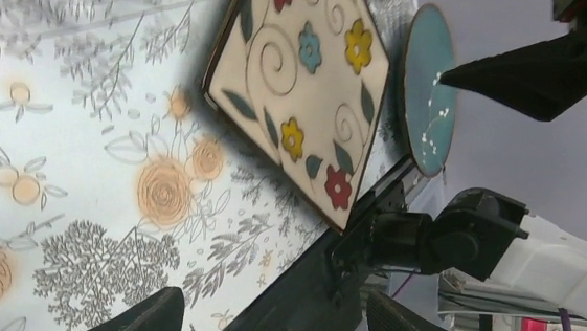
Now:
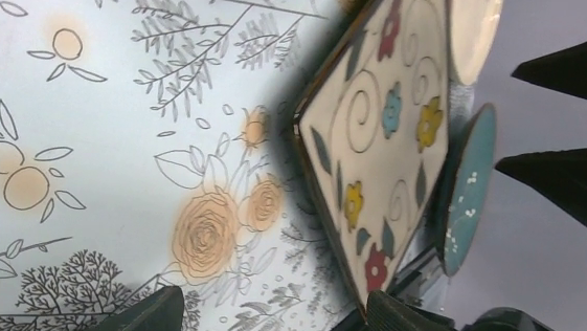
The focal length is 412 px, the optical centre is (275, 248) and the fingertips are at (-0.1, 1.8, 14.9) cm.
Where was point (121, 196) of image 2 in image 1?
[89, 180]
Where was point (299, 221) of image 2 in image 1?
[246, 163]
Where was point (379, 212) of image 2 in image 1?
[325, 137]
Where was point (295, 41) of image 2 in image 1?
[192, 25]
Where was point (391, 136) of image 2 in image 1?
[317, 70]
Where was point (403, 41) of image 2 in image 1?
out of view
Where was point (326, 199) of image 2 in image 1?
[258, 142]
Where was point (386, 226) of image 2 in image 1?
[338, 148]
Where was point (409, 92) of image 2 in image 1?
[325, 26]
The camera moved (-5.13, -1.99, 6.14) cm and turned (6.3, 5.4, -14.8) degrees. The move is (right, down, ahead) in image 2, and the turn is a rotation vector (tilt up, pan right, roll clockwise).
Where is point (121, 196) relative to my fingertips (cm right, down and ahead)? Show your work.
Match in image 1: (89, 180)
Lens distortion: small
Corrected for the turn = (89, 180) rotated by (-6.3, -5.4, 14.8) degrees = (63, 172)
Shift in x = 63 - 121 = -58 px
Pixels from centre = 63 - 275 = -212 px
Depth = (focal length × move right - pixels from centre × move ahead) / shift = (412 × (-5.13) - (-212) × 6.14) / (-58) = (-2113.56 - (-1301.68)) / (-58) = -811.88 / (-58) = 14.0 cm
Right of the camera = (x - centre x) × depth / focal length = (121 - 275) × 14.0 / 412 = -5.2 cm
Down from the camera = (y - centre y) × depth / focal length = (196 - 248) × 14.0 / 412 = -1.8 cm
Offset = (right, down, depth) - fingertips = (-5.2, -1.8, 14.0) - (-0.1, 1.8, 14.9) = (-5.1, -3.6, -0.9) cm
Would the fingertips close on that exact spot? no
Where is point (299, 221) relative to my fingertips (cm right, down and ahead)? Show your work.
Match in image 1: (246, 163)
Lens distortion: small
Corrected for the turn = (246, 163) rotated by (-6.3, -5.4, 14.8) degrees = (225, 199)
Shift in x = 225 - 299 = -74 px
Pixels from centre = 225 - 275 = -50 px
Depth = (focal length × move right - pixels from centre × move ahead) / shift = (412 × (-5.13) - (-50) × 6.14) / (-74) = (-2113.56 - (-307)) / (-74) = -1806.56 / (-74) = 24.4 cm
Right of the camera = (x - centre x) × depth / focal length = (299 - 275) × 24.4 / 412 = 1.4 cm
Down from the camera = (y - centre y) × depth / focal length = (221 - 248) × 24.4 / 412 = -1.6 cm
Offset = (right, down, depth) - fingertips = (1.4, -1.6, 24.4) - (-0.1, 1.8, 14.9) = (1.5, -3.4, 9.5) cm
Would the fingertips close on that exact spot? no
